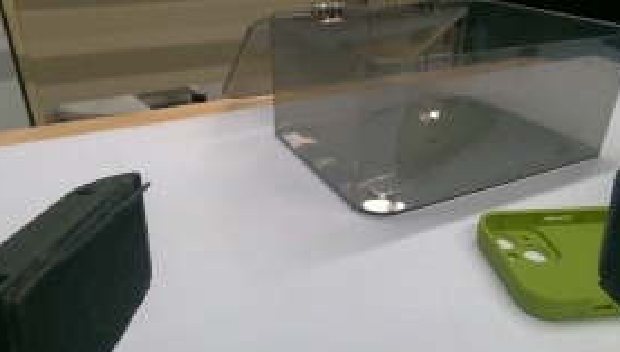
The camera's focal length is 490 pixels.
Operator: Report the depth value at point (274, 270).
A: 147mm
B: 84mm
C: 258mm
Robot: C
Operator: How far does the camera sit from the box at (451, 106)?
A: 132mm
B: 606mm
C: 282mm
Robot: C
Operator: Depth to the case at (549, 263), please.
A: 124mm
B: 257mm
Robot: B
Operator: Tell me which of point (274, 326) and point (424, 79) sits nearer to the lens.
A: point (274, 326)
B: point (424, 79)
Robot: A
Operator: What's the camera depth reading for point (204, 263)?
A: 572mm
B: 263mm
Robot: B
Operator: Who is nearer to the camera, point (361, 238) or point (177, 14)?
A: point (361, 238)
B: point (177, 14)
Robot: A
